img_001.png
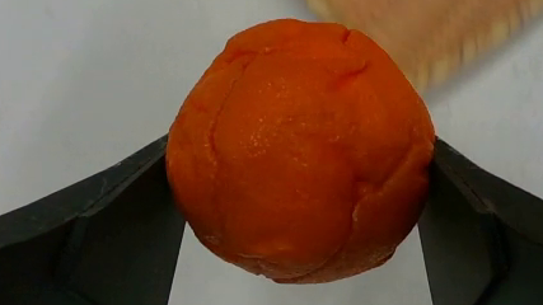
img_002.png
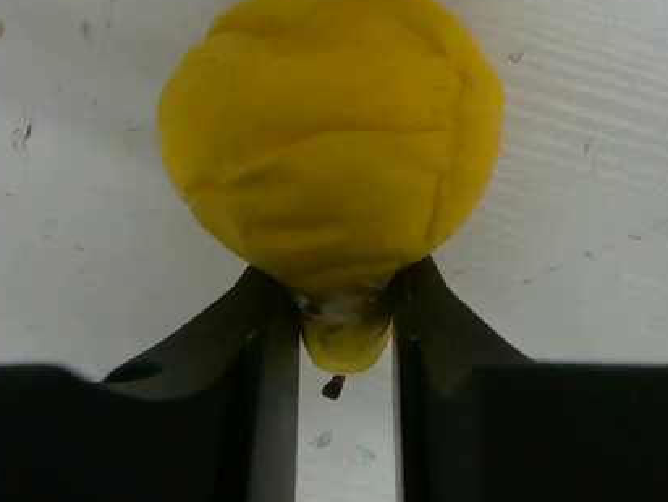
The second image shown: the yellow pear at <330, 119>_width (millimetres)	61
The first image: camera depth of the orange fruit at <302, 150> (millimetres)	100
